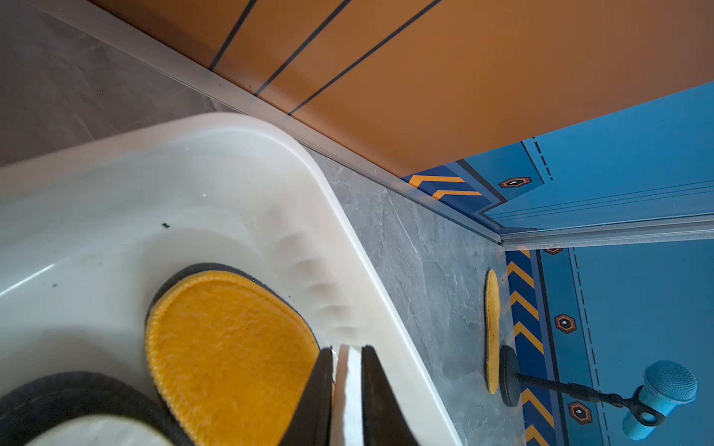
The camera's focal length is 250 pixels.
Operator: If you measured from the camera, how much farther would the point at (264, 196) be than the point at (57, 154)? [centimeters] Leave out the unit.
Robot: 9.1
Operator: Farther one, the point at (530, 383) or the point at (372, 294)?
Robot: point at (530, 383)
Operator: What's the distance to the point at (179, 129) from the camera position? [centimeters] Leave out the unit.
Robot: 9.5
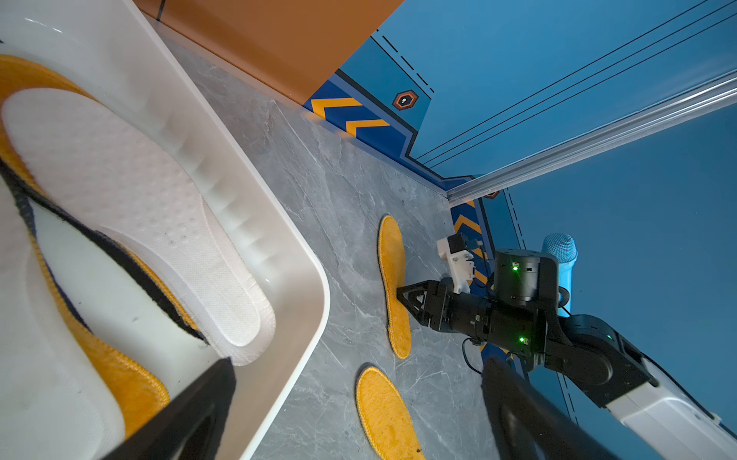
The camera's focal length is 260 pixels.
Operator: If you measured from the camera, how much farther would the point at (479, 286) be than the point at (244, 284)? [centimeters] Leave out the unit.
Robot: 52.8
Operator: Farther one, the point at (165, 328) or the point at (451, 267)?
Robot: point at (451, 267)
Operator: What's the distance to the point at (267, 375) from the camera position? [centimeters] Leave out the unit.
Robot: 22.4
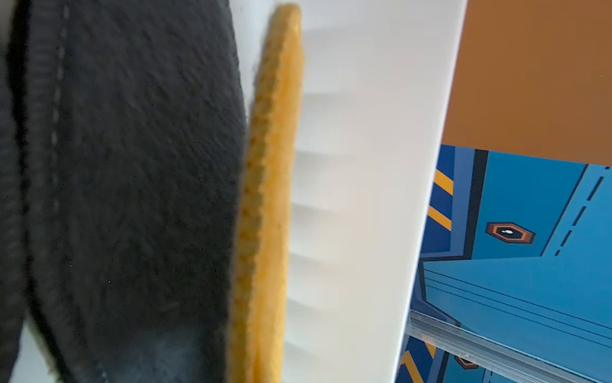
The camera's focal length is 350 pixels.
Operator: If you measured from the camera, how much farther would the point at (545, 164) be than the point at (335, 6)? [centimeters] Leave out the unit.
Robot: 19.8
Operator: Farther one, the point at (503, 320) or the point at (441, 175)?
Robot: point at (503, 320)
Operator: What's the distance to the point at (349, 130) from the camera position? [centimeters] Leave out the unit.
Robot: 14.2
